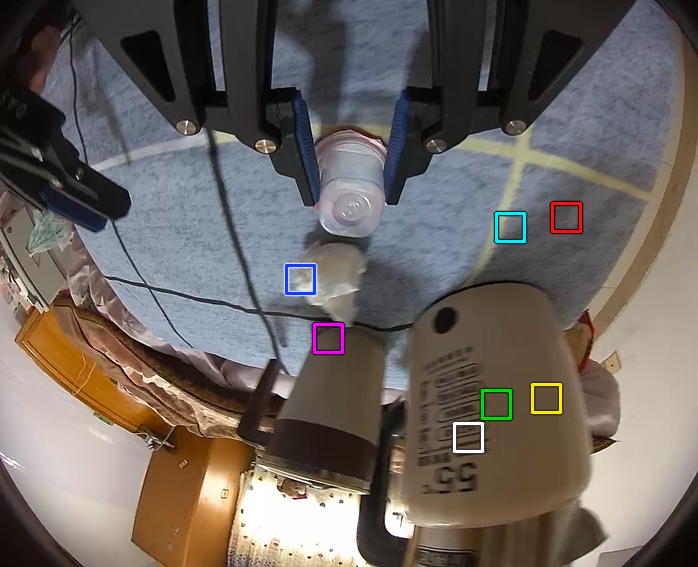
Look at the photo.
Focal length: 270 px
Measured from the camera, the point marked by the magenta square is 22.6 cm away.
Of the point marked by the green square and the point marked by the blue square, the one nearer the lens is the point marked by the green square.
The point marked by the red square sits 12.2 cm from the camera.
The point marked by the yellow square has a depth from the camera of 10.6 cm.
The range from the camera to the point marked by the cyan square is 13.6 cm.
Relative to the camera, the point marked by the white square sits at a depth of 11.1 cm.
